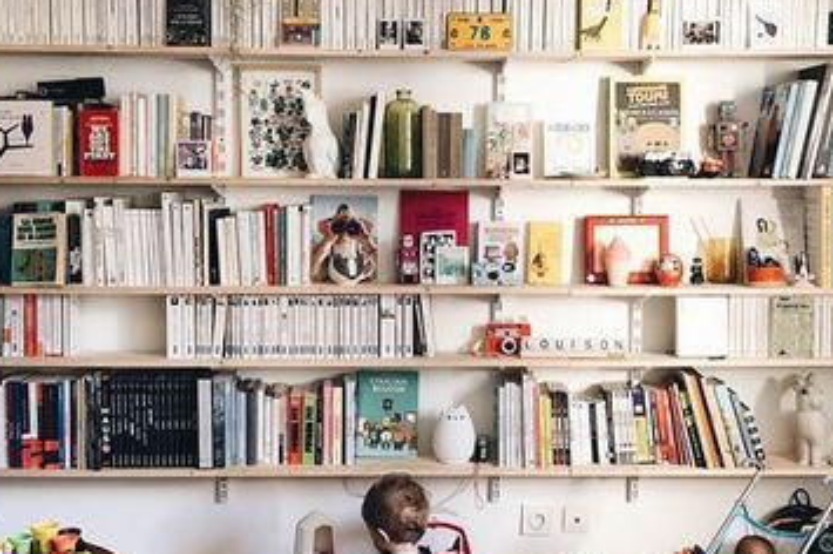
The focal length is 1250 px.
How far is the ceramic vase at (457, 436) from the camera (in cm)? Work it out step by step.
Edge pixels: (454, 405), (454, 468)
Real span ≈ 22.5 cm
Span in the image = 468 - 405 = 63 px
Distance = focal length · real span / span in the image = 1250 · 22.5 / 63 = 446.4 cm
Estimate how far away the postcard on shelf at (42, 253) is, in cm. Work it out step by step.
Edge pixels: (39, 211), (39, 286)
Real span ≈ 26.7 cm
Span in the image = 286 - 211 = 75 px
Distance = focal length · real span / span in the image = 1250 · 26.7 / 75 = 445.0 cm
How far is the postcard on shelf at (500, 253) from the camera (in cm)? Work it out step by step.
Edge pixels: (497, 220), (497, 287)
Real span ≈ 24.1 cm
Span in the image = 287 - 220 = 67 px
Distance = focal length · real span / span in the image = 1250 · 24.1 / 67 = 449.6 cm
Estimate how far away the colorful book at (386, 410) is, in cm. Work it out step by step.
Edge pixels: (386, 371), (386, 460)
Real span ≈ 32.6 cm
Span in the image = 460 - 371 = 89 px
Distance = focal length · real span / span in the image = 1250 · 32.6 / 89 = 457.9 cm
